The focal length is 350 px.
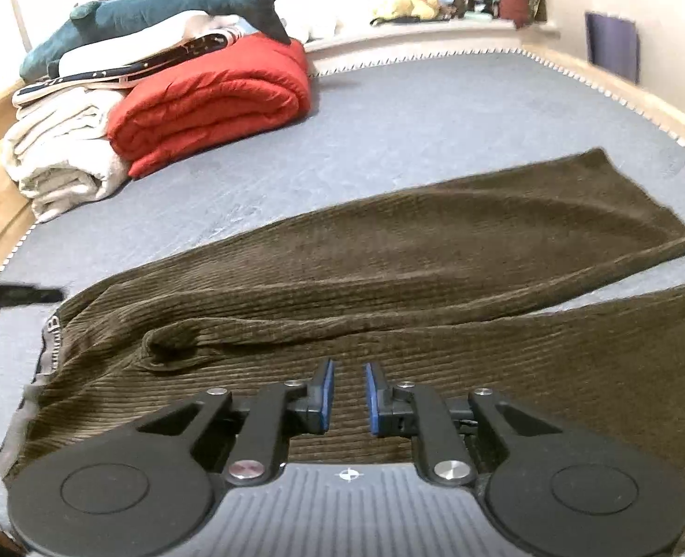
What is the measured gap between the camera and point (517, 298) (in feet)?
0.95

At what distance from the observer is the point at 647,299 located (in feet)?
0.79

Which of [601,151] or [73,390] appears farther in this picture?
[601,151]

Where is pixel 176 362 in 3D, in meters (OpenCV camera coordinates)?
(-0.170, 0.084, 0.319)

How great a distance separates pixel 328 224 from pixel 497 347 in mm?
260

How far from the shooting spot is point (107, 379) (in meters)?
0.32

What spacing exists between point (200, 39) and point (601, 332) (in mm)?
1075

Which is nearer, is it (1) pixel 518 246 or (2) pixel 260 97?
(1) pixel 518 246

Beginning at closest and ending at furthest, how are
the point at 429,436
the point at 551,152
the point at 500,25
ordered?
the point at 429,436, the point at 551,152, the point at 500,25

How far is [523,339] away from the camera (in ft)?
0.87

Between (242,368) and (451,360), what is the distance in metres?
0.19

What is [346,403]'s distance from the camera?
261 mm

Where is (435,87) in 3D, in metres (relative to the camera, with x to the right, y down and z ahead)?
(0.253, -0.533, 0.841)

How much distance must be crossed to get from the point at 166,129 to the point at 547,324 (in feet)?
3.20

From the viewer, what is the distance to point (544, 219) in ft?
1.16

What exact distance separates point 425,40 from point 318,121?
732 millimetres

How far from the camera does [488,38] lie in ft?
3.52

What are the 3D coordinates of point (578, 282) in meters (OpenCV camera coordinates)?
(0.229, 0.003, 0.283)

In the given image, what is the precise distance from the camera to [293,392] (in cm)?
9.6

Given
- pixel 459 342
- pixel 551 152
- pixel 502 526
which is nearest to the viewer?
pixel 502 526

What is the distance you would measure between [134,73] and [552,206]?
1.10 meters

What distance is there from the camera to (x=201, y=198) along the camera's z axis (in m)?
0.65

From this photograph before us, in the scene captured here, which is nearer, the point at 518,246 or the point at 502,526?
the point at 502,526
